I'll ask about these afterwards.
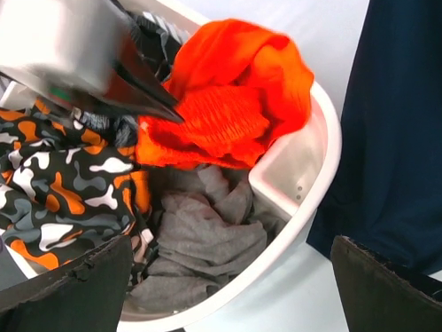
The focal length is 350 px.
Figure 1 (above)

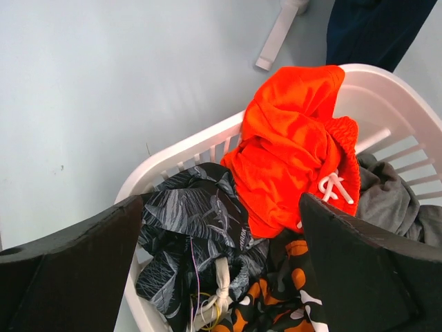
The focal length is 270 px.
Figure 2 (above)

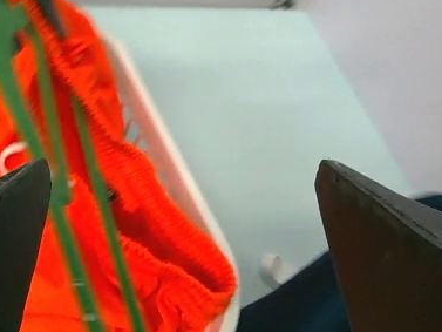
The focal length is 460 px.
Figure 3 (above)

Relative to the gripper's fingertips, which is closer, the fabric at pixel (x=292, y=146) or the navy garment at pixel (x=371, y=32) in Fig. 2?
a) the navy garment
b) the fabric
b
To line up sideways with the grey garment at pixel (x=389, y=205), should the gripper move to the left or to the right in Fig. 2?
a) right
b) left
a
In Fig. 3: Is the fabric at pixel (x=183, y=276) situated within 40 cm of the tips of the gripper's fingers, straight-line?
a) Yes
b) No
a
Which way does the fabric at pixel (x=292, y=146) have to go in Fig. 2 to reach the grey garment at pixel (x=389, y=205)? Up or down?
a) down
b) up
a
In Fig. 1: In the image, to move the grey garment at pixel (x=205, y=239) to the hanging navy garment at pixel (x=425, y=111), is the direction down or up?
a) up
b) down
a
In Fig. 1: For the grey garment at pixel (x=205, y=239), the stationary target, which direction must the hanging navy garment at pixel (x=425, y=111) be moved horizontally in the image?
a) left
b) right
a
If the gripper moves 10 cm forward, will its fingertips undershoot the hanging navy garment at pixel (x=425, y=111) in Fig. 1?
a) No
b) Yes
b
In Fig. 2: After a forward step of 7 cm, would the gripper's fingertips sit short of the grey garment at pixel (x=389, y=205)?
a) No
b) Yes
b
